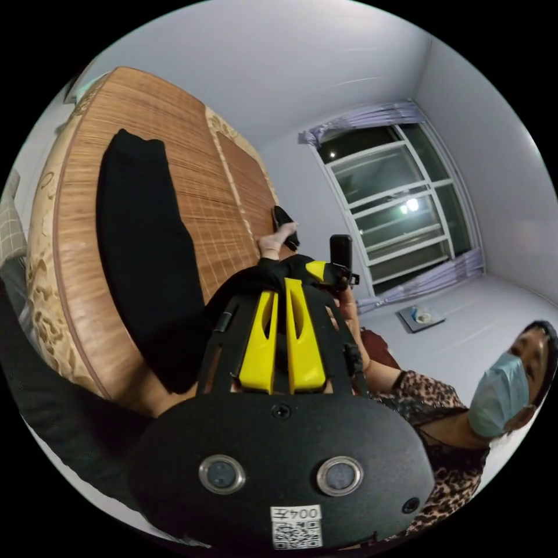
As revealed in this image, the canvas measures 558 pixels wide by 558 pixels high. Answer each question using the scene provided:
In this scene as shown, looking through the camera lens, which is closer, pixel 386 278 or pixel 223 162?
pixel 223 162

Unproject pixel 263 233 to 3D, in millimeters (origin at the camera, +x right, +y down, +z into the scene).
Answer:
(-135, -381, 1172)

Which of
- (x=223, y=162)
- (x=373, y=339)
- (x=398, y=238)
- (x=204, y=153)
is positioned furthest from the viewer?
(x=398, y=238)

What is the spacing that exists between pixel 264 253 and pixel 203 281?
524 millimetres

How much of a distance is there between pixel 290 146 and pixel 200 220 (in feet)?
9.472

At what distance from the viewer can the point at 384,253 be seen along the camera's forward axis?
253.9 centimetres

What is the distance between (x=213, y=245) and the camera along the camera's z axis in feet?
2.176

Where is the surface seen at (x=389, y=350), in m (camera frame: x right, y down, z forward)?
(1.381, 0.837, 1.748)

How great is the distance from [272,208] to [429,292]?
2990mm

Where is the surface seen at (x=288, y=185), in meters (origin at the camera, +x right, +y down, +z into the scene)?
(0.108, -1.743, 2.579)

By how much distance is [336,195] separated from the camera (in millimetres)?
2420

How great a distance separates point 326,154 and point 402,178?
4.792ft

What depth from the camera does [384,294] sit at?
2.506 m

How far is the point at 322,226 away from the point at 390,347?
2.130m

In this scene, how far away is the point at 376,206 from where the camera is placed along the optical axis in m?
2.362

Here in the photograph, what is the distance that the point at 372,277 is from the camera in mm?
2709

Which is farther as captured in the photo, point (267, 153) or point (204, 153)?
point (267, 153)

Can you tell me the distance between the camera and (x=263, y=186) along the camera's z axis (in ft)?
4.926

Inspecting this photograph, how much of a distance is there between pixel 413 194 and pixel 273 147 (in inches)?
106.29

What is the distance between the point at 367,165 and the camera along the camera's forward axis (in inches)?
88.31

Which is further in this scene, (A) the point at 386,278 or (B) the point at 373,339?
(A) the point at 386,278

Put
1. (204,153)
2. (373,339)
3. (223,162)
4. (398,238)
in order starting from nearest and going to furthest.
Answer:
(204,153) < (223,162) < (373,339) < (398,238)

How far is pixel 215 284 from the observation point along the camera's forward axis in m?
0.620
